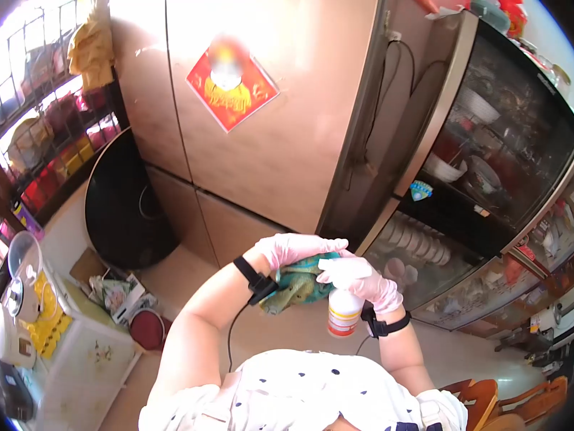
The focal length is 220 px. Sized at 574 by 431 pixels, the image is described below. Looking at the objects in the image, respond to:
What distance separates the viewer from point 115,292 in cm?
82.3

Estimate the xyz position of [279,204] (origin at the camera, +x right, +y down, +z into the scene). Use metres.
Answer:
(-0.021, -0.034, 0.667)

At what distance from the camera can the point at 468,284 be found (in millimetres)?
861

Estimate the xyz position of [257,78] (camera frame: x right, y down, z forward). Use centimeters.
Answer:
(-6.0, -29.1, 40.3)

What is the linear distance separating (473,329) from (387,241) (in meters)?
1.430

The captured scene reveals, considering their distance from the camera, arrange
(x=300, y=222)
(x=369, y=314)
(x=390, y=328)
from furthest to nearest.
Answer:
(x=300, y=222) → (x=369, y=314) → (x=390, y=328)

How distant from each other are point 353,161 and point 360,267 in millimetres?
851

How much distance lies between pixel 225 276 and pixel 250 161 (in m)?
0.345

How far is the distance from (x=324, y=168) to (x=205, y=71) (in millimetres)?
393

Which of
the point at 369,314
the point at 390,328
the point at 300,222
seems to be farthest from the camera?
the point at 300,222

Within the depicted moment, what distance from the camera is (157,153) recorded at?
0.790 metres

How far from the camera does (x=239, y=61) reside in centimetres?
38.6

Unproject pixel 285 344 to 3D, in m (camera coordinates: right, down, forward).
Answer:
(-0.002, 0.863, 1.312)

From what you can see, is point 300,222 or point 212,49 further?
point 300,222

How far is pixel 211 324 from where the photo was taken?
1.087 ft

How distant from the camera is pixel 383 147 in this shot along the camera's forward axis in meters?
0.975

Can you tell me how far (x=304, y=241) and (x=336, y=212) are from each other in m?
1.104

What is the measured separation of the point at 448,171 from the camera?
55.8 cm

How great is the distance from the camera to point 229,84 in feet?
1.438

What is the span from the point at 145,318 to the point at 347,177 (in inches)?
53.86

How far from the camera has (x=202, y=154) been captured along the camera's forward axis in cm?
65.8

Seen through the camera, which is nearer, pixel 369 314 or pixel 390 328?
pixel 390 328
